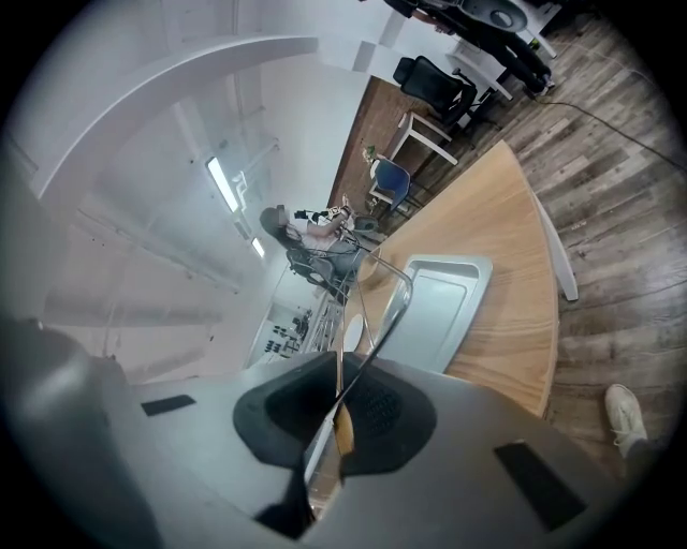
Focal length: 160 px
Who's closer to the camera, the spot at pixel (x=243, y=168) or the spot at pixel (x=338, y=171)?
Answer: The spot at pixel (x=243, y=168).
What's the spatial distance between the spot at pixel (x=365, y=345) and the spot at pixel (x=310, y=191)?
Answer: 3.95 meters.
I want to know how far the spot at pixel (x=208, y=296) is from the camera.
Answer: 3.81 meters.
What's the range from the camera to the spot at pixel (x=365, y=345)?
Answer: 0.42 meters.
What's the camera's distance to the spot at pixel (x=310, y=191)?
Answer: 3.64 meters.
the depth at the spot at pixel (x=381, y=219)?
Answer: 3.61 meters.
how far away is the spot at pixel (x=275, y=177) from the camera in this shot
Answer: 3.50 meters.
